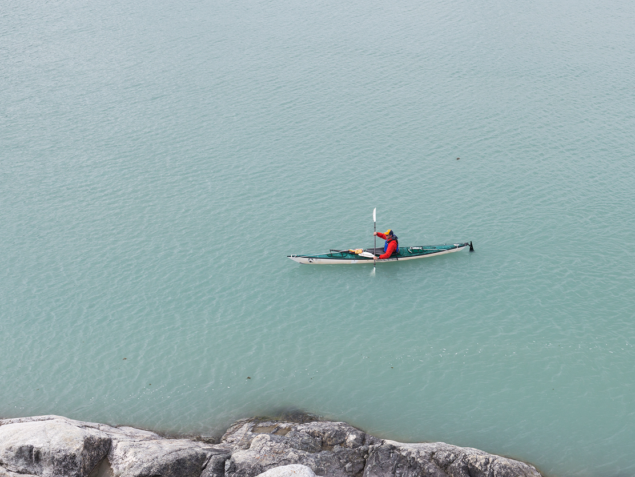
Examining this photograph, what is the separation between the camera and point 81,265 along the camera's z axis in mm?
45599

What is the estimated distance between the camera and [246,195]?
169 ft

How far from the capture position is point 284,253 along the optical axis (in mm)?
45258

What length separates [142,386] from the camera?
36.1 m

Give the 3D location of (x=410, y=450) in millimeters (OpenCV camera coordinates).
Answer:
(3490, 7914, 28101)

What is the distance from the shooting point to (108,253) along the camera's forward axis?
46470 millimetres

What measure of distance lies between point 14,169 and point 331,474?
124 feet

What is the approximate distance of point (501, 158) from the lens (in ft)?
176

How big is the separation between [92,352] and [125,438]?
426 inches

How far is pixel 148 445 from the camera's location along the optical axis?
2836cm

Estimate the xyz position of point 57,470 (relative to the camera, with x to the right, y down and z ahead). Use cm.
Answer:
(-870, 780, 2608)

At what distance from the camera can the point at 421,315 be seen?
39491 mm

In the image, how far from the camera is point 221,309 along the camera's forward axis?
41146 mm

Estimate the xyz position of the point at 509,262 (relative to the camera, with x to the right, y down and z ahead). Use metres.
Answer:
(11.01, 1.40, 42.98)

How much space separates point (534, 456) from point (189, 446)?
45.1ft
